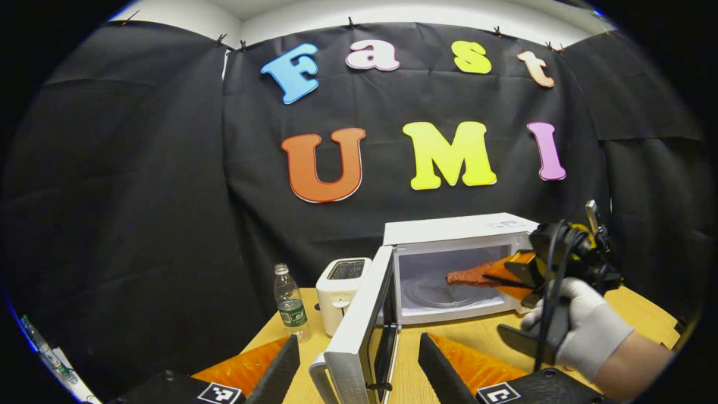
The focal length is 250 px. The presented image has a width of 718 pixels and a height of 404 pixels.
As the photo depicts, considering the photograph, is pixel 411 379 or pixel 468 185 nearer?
pixel 411 379

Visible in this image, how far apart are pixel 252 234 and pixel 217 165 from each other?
31.9 cm

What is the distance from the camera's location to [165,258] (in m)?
0.538

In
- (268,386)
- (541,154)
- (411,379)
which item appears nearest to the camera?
(268,386)

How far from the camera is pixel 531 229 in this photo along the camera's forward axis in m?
0.439

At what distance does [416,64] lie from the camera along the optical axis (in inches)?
33.49

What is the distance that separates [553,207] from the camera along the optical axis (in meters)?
0.800

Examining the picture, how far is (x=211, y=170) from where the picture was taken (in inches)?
29.18

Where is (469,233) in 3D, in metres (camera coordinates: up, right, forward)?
(-0.072, 0.238, 0.478)

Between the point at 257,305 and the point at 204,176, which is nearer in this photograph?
the point at 204,176

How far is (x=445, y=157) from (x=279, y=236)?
69.0 centimetres

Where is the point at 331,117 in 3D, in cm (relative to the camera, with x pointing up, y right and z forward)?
(36.2, -10.1, 85.2)

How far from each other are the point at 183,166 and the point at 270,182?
325 millimetres

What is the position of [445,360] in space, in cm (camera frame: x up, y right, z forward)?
(-8.8, 4.3, 9.1)

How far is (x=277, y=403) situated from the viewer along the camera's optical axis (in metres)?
0.072

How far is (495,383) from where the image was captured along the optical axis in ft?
0.205

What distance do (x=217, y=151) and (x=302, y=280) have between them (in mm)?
632

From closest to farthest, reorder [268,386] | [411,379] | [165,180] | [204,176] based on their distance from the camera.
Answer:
1. [268,386]
2. [411,379]
3. [165,180]
4. [204,176]

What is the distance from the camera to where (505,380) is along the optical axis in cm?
6.3

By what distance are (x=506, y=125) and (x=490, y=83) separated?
237mm

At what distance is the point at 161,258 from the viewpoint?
52.8 cm

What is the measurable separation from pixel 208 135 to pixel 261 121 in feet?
0.694

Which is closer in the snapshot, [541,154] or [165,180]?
[165,180]
